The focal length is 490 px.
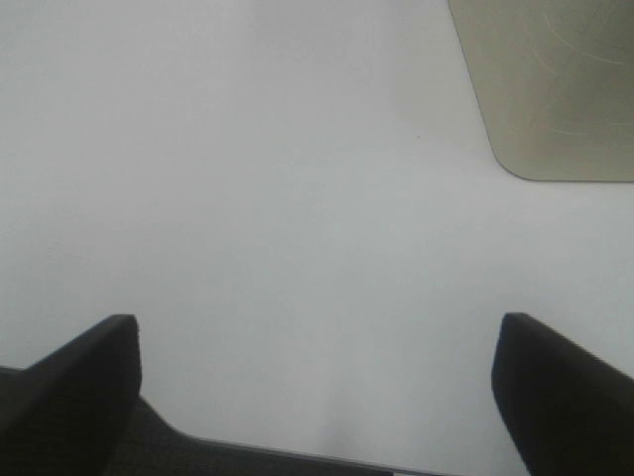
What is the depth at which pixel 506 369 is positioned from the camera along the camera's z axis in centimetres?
11.5

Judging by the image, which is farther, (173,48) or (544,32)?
(173,48)

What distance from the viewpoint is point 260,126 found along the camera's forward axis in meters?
0.437

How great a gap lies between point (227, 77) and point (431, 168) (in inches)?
8.21

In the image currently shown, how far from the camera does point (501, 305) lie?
0.352m

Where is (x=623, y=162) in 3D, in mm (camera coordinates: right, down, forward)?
(241, -46, 394)

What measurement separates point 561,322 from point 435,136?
0.603ft

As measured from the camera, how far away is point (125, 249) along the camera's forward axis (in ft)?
1.190

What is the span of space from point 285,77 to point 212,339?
0.261 metres

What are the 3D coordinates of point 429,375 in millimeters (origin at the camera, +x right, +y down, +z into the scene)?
(73, 100, 323)

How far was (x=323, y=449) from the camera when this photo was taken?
0.297m

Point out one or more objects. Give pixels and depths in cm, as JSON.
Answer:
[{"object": "beige box", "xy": [551, 85], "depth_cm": 34.3}]

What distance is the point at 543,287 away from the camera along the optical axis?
362mm

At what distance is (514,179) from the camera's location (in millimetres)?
416

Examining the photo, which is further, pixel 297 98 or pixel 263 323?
pixel 297 98

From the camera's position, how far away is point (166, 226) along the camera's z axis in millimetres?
375

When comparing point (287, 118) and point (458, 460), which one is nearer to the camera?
point (458, 460)

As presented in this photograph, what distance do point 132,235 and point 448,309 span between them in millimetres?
236
